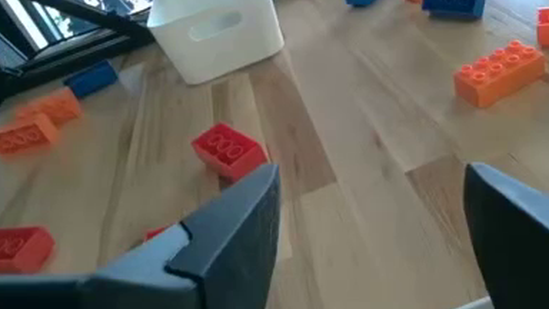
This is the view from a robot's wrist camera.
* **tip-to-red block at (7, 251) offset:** left by 249 millimeters; down by 163 millimeters; forward by 180 millimeters
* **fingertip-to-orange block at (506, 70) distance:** 280 millimeters
